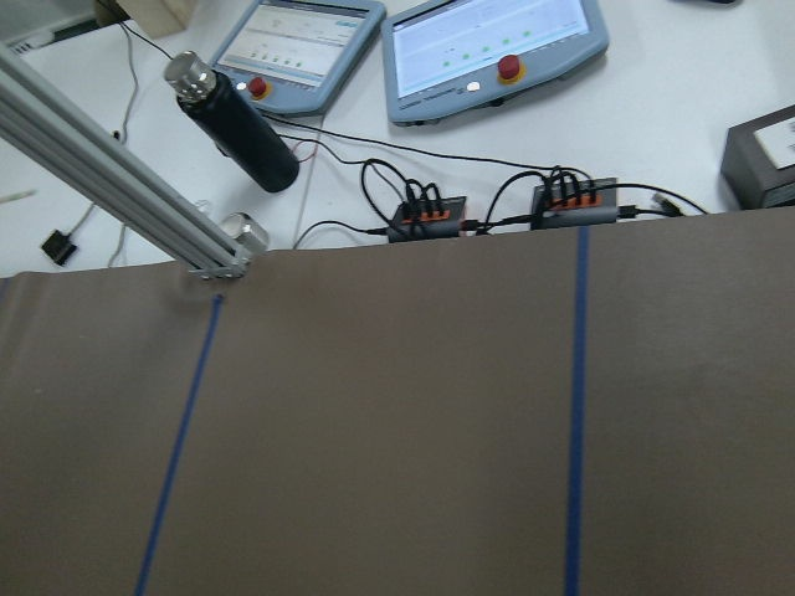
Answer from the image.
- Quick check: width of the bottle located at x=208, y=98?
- 6.5 cm.
